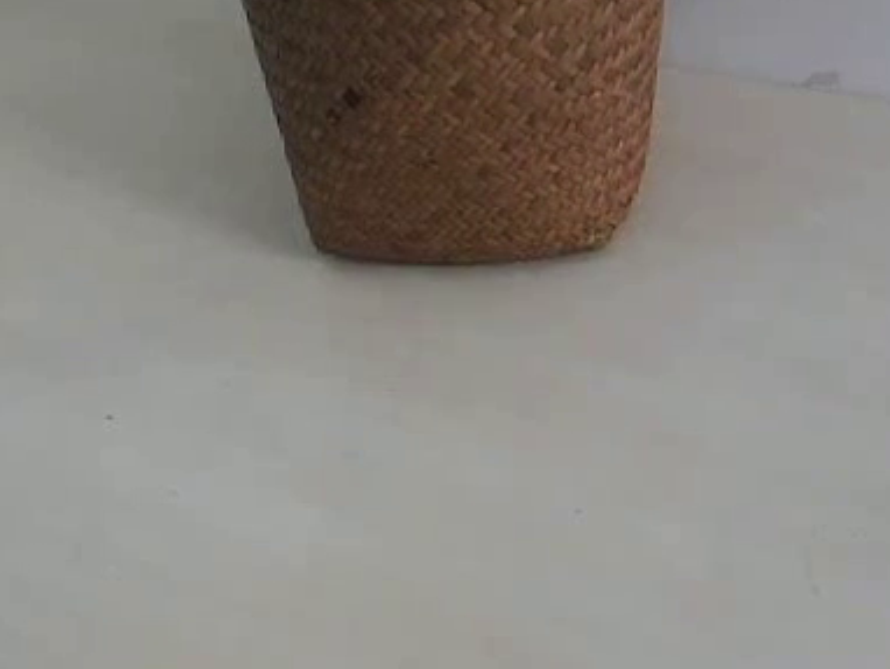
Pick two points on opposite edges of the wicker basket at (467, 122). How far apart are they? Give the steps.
Physical size ~ 18.1 cm
Opposite edges: (280, 123), (648, 123)
Size in pixels = 648 - 280 = 368 px
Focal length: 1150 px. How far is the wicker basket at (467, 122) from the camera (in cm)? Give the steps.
Distance from the camera = focal length * physical size / size in pixels = 1150 * 18.1 / 368 = 56.6 cm
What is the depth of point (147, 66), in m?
0.784
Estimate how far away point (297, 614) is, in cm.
46.1
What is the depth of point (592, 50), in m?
0.517
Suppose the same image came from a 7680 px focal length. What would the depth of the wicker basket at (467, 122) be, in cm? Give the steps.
Distance from the camera = focal length * physical size / size in pixels = 7680 * 18.1 / 368 = 377.7 cm
